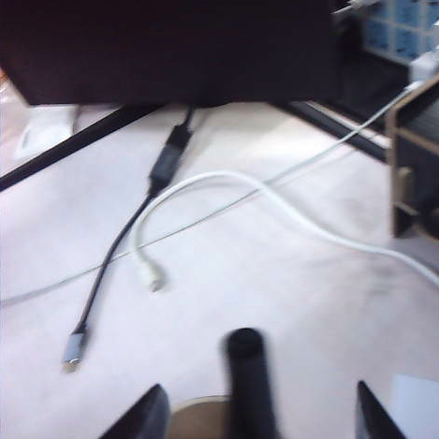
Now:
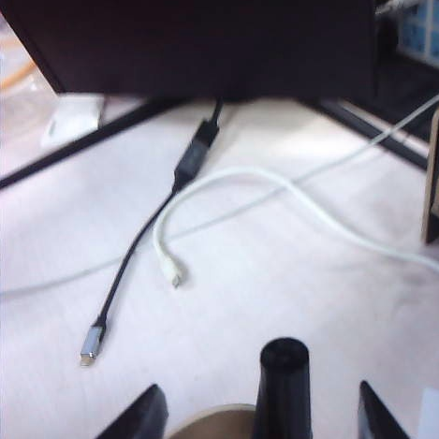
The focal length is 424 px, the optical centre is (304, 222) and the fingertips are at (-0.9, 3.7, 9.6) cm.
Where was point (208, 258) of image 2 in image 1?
[185, 262]
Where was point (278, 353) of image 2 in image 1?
[239, 341]
